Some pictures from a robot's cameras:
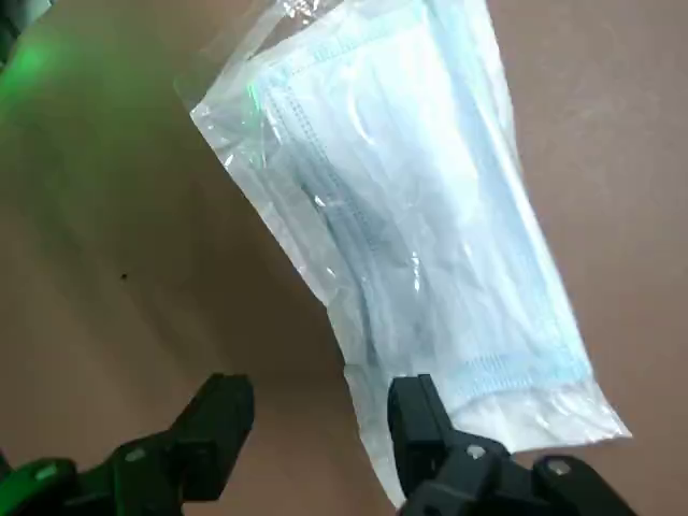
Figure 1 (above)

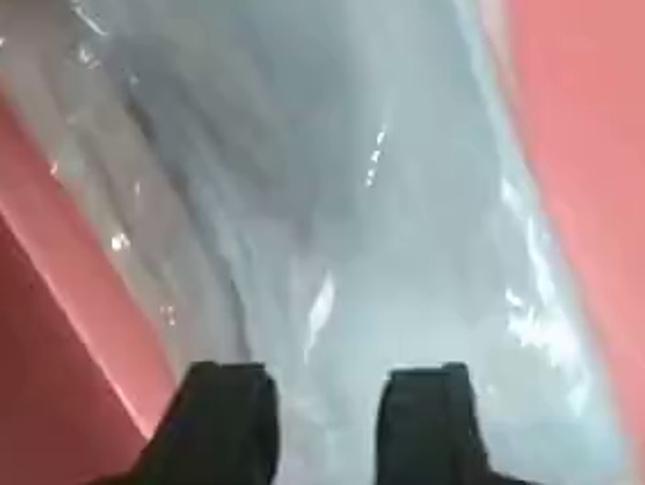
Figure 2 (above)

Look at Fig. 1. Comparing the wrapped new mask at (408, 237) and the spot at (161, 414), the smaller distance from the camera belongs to the wrapped new mask at (408, 237).
